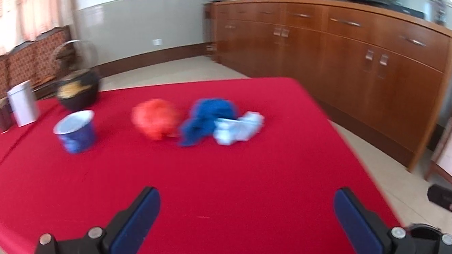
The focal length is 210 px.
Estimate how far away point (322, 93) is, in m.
1.287
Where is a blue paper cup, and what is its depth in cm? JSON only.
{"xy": [74, 131], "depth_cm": 26.4}
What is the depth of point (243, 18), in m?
1.720
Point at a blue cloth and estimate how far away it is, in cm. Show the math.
Position in the image: (206, 111)
Edges: (180, 133), (228, 101)
Span in the image = √((228 - 180)² + (133 - 101)²) = 58 px
Real span ≈ 9.1 cm
Distance from the camera = focal length · real span / span in the image = 210 · 9.1 / 58 = 32.9 cm
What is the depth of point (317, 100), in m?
1.345
